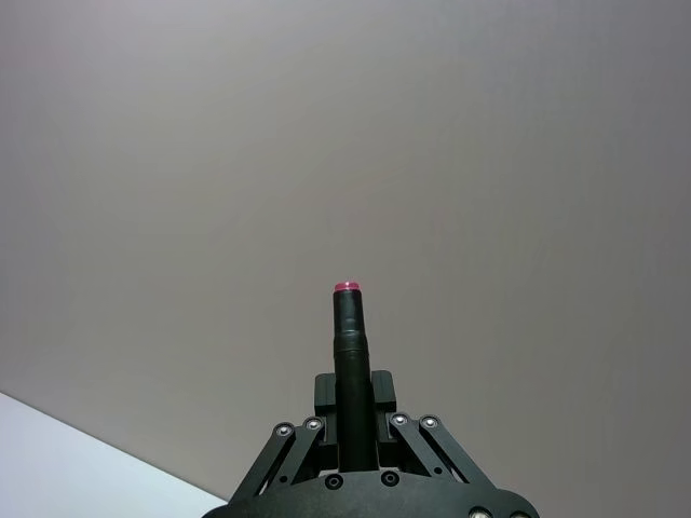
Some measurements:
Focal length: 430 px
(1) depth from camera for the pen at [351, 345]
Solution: 15.7 cm
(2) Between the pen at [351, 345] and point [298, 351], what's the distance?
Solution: 26.6 cm
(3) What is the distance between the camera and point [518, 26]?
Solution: 30.7 cm
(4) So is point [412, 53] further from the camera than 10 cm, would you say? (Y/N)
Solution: Y
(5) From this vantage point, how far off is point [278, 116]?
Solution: 41.0 cm
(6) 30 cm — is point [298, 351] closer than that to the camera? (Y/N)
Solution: N
